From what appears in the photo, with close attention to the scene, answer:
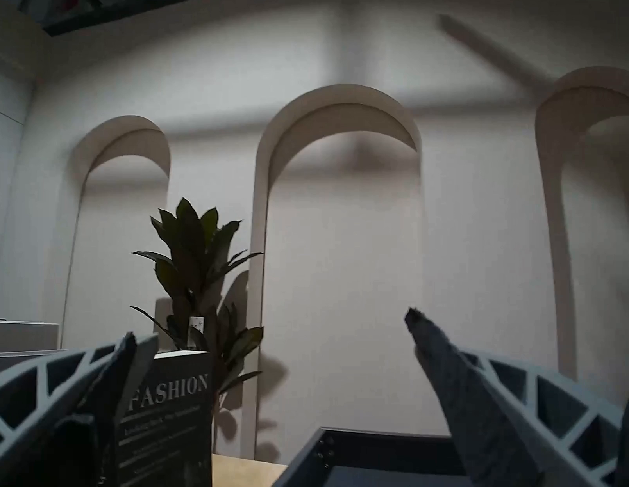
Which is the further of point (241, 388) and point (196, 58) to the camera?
point (196, 58)

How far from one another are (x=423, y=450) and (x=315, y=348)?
4.286ft

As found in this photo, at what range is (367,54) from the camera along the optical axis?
1874mm

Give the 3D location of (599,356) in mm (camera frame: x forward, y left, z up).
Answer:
(1554, -1247, -491)

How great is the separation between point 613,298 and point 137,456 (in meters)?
1.958

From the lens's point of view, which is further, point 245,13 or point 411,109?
point 245,13

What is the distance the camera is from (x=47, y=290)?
6.663ft

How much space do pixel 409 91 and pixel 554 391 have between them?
191.1cm

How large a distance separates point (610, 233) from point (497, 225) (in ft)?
1.965

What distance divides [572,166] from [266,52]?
5.431ft

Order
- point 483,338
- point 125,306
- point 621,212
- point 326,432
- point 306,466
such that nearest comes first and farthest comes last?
point 306,466
point 326,432
point 483,338
point 621,212
point 125,306

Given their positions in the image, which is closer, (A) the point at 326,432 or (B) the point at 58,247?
(A) the point at 326,432

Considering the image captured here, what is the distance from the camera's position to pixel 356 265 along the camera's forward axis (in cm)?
185.8

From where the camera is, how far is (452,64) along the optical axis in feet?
5.797

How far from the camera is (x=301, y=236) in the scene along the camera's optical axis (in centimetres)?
195.0

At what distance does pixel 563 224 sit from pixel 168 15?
2.524m

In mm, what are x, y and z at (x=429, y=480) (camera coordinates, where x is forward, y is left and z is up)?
(508, -163, -331)

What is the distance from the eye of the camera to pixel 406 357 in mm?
1718

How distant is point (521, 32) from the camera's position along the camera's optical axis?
5.683ft

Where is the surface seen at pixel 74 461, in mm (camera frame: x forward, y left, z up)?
(65, 46, -43)

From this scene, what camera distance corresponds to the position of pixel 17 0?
9.888ft

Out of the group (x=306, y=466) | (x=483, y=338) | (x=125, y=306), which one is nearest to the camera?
(x=306, y=466)

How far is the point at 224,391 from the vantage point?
63.57 inches
